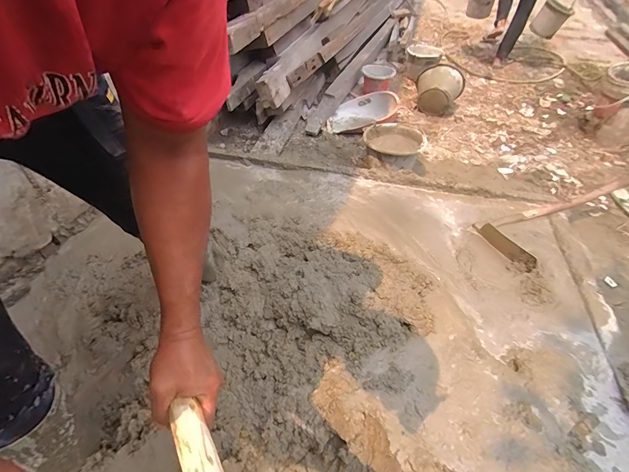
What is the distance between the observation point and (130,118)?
13.86 inches

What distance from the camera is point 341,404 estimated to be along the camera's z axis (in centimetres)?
72.8

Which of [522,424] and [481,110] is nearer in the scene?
[522,424]

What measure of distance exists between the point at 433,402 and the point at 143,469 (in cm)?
61.8

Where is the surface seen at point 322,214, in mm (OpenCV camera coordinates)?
(31, -80, 1178)

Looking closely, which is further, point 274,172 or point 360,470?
point 274,172

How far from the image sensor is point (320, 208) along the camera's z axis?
1214mm

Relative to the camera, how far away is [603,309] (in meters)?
0.992

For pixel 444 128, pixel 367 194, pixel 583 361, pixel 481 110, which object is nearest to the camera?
pixel 583 361

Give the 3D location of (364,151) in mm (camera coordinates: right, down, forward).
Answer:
(261, -444, 1701)

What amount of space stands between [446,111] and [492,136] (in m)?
0.313

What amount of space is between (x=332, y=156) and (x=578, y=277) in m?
1.170

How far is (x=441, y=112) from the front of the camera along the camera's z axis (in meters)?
2.027

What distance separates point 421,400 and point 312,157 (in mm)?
1300

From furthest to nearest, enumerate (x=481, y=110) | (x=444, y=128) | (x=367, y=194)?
(x=481, y=110) > (x=444, y=128) > (x=367, y=194)

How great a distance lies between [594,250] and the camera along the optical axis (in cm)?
133.2

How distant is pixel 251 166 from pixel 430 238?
826mm

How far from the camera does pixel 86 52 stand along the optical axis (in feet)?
0.786

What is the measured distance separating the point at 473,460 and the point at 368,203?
0.867 meters

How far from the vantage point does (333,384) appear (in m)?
0.747

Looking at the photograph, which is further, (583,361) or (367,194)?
(367,194)

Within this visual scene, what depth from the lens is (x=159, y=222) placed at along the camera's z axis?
37.7cm

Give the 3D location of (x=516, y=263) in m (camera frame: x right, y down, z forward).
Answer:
(0.696, 0.094, 1.114)
